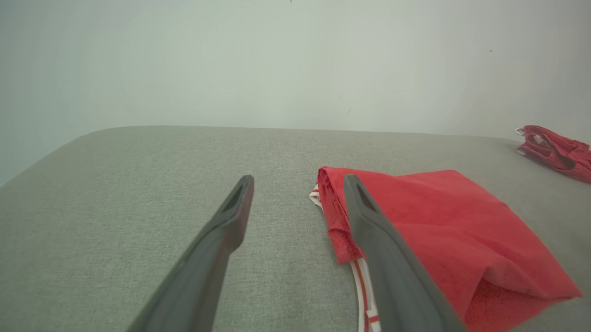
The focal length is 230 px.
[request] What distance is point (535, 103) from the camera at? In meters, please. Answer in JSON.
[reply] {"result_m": 0.699}
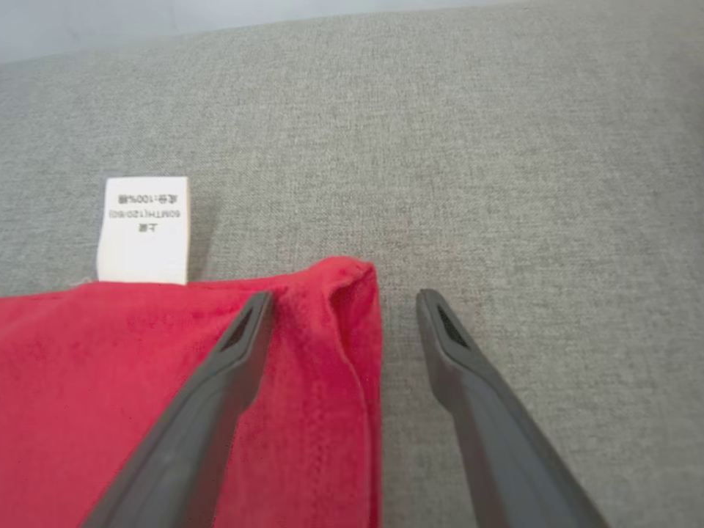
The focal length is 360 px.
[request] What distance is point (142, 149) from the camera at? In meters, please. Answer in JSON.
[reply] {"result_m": 0.159}
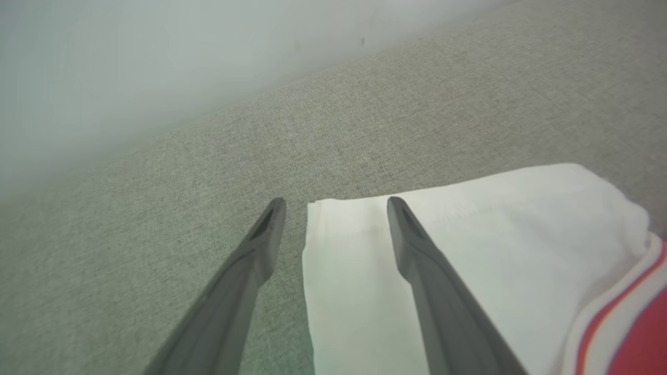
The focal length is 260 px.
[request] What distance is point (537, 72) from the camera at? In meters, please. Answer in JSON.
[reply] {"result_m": 0.181}
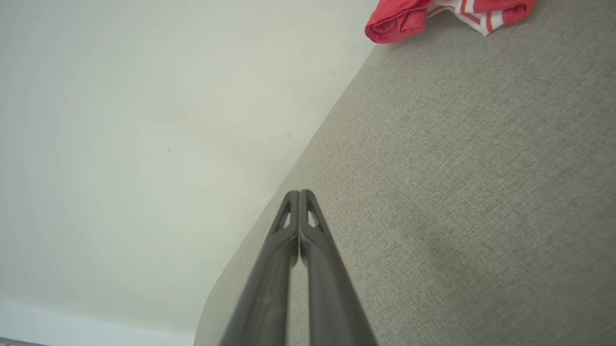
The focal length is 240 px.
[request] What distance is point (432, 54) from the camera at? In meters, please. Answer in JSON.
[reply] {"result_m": 0.243}
